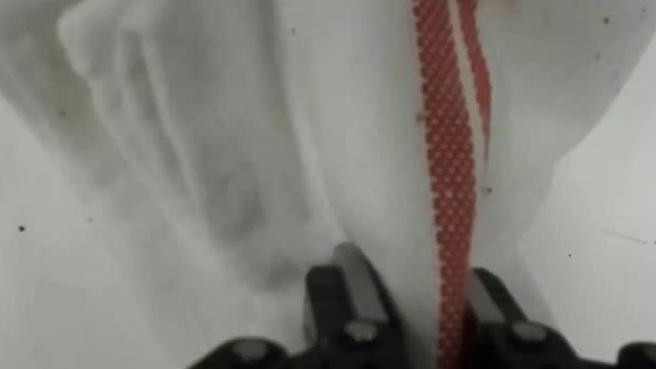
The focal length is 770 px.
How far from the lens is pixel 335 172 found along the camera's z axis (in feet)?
0.542

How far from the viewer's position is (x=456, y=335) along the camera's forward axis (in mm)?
145

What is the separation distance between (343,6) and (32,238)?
0.143 m

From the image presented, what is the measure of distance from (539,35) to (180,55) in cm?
8.3

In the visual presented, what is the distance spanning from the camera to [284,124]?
0.178 meters

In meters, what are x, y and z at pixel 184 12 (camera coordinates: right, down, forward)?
(-0.032, -0.039, 0.172)

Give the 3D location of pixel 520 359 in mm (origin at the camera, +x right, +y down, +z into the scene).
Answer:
(31, 28, 126)

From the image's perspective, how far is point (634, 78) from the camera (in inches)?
11.71

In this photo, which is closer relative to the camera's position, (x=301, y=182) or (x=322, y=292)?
(x=322, y=292)

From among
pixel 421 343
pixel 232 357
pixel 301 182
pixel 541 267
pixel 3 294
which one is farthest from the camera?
pixel 541 267

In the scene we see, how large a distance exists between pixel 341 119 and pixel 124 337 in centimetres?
13.4

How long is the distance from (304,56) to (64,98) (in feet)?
0.218

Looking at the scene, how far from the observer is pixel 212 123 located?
0.180 meters

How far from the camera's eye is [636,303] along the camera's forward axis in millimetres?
318

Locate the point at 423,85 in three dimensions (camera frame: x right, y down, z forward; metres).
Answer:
(0.019, -0.020, 0.158)

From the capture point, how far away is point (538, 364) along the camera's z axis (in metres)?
0.125

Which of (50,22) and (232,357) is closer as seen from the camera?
(232,357)

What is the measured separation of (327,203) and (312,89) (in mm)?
25

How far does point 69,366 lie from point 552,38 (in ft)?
0.611

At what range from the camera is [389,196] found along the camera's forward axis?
15.8 centimetres

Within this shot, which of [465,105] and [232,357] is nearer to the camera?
[232,357]

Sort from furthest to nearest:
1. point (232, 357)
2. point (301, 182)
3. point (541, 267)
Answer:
1. point (541, 267)
2. point (301, 182)
3. point (232, 357)

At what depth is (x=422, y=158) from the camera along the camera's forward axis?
15.6cm
